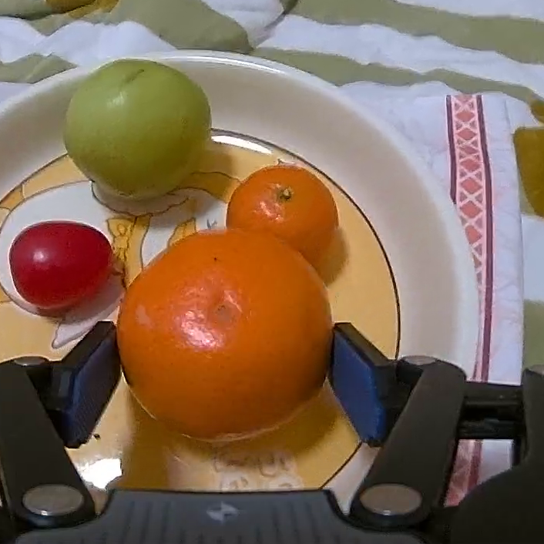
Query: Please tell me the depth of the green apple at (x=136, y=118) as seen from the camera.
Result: 19.1 centimetres
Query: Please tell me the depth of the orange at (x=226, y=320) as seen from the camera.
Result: 12.0 centimetres
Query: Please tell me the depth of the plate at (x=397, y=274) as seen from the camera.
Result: 18.9 centimetres
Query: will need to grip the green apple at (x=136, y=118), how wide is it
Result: 5.1 centimetres
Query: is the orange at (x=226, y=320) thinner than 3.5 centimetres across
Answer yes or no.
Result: no
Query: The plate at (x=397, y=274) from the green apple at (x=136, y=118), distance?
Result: 10.3 centimetres
